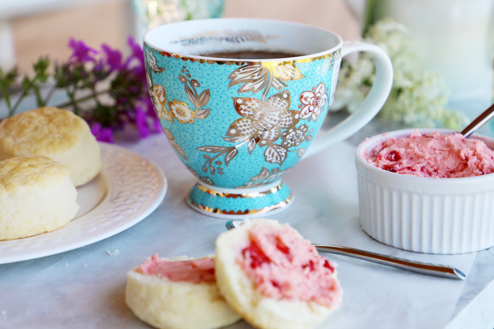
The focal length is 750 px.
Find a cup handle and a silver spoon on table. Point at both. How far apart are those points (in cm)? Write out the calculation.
Cup handle: at (367, 104), depth ≈ 40.6 cm
Silver spoon on table: at (381, 258), depth ≈ 34.2 cm
Offset in the image plane ≈ 7.6 cm
Depth offset = 40.6 − 34.2 = 6.4 cm
Straight-line distance = √(offset in the image plane² + depth offset²) = √(7.6² + 6.4²) = 9.9 cm
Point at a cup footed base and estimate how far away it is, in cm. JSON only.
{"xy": [240, 201], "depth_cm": 39.5}
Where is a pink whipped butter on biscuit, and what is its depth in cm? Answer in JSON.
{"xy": [288, 266], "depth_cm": 30.5}
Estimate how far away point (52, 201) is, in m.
0.36
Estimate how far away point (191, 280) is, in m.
0.31
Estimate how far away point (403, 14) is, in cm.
52.0
